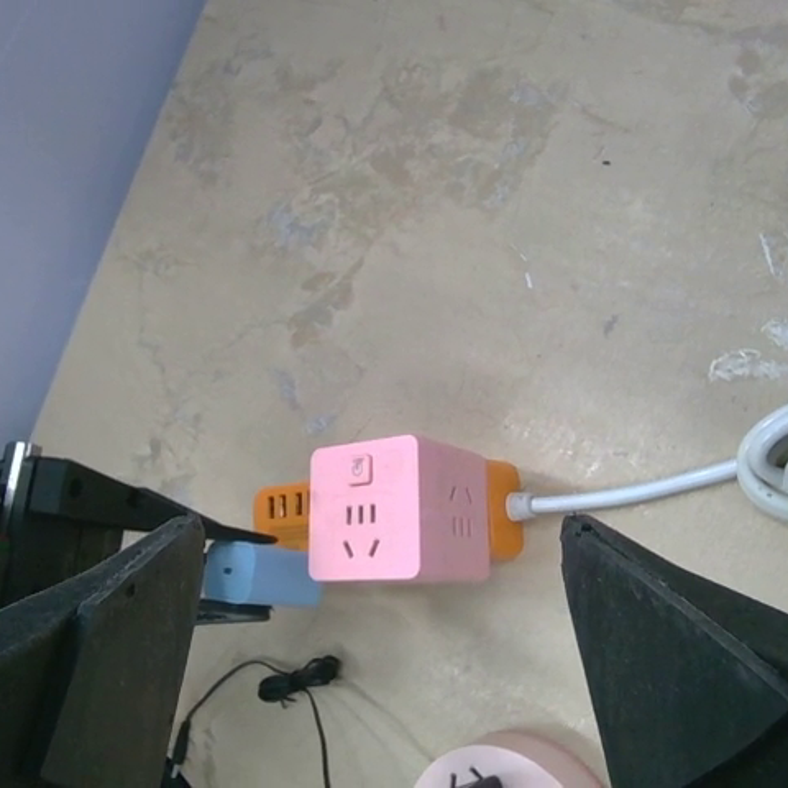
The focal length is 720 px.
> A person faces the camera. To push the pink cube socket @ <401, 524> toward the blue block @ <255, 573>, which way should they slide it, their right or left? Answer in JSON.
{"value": "right"}
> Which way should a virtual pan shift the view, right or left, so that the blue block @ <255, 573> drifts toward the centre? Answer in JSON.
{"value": "left"}
